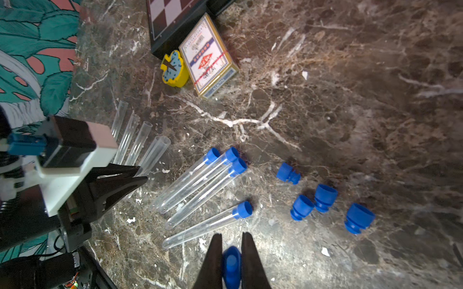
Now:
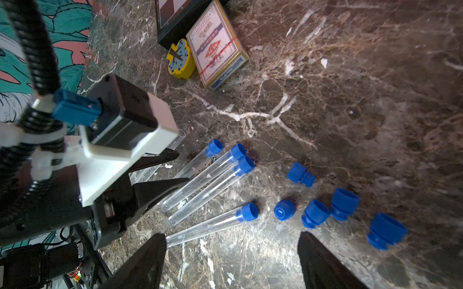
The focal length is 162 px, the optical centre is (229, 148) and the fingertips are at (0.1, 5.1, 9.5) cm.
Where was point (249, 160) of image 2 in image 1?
[242, 162]
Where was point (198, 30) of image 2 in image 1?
[190, 42]
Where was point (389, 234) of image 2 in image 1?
[361, 221]
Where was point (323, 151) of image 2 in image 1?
[306, 152]
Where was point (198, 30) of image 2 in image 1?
[190, 43]
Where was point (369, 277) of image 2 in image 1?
[347, 258]
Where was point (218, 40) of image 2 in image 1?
[209, 53]
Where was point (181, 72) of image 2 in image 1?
[176, 81]
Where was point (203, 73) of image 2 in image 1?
[197, 83]
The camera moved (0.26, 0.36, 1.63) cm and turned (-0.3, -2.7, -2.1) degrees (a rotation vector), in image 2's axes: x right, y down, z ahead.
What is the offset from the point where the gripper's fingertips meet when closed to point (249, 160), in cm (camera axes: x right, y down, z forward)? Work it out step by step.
Match in image 1: (242, 162)
Lens distortion: small
Corrected for the turn = (242, 162) rotated by (0.3, 2.7, 2.1) degrees = (249, 162)
Shift in y = 162 − 160 = 2 px, too small to triangulate
Depth by eye ≈ 16.9 cm
Right of the camera = (x − centre x) × depth ÷ focal length = (249 − 229) × 16.9 ÷ 162 = 2.1 cm
Down from the camera = (y − centre y) × depth ÷ focal length = (160 − 148) × 16.9 ÷ 162 = 1.3 cm
From the fingertips = (right, down, depth) − fingertips = (2.1, 1.3, 16.9) − (0.1, 5.1, 9.5) = (2.0, -3.8, 7.4) cm
Would the fingertips close on that exact spot? no
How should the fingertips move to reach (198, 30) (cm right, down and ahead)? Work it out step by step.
Match in image 1: (190, 42)
Lens distortion: small
Corrected for the turn = (190, 42) rotated by (0.3, 2.7, 2.1) degrees = (202, 41)
Shift in y = 41 − 30 = 11 px
Pixels from centre = 41 − 148 = -107 px
Depth = (focal length × move down − pixels from centre × move ahead) ÷ shift = (162 × 0.36 − (-107) × 1.63) ÷ 11 = (58.32 − (-174.41)) ÷ 11 = 232.73 ÷ 11 = 21.2 cm
Right of the camera ≈ -4.0 cm
Down from the camera ≈ -14.5 cm
From the fingertips = (right, down, depth) − fingertips = (-4.0, -14.5, 21.2) − (0.1, 5.1, 9.5) = (-4.1, -19.6, 11.7) cm
Would the fingertips close on that exact spot? no
